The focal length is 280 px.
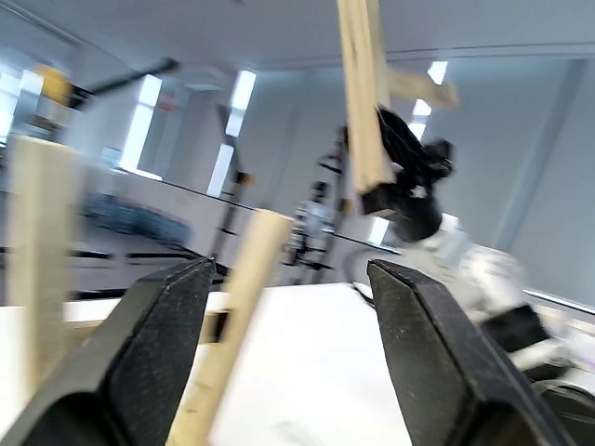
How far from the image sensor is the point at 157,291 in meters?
0.07

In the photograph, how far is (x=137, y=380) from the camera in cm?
5.6

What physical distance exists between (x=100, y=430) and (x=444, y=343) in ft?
0.22

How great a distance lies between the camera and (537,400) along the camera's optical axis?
0.05 meters

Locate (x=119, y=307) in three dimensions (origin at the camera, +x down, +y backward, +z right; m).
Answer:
(0.014, -0.063, -0.040)

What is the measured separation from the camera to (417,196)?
0.998 ft

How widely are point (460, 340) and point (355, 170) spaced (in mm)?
274

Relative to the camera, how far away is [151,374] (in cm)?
6.1

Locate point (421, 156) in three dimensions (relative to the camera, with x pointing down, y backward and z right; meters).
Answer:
(-0.092, -0.298, 0.131)

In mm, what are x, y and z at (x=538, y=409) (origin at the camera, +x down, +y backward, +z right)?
(27, -46, 40)

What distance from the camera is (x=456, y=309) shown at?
0.06 metres

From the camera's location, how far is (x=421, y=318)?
0.209 ft

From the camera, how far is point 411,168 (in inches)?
11.74

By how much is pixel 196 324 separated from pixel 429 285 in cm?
6.7

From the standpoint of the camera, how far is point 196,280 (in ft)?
0.28
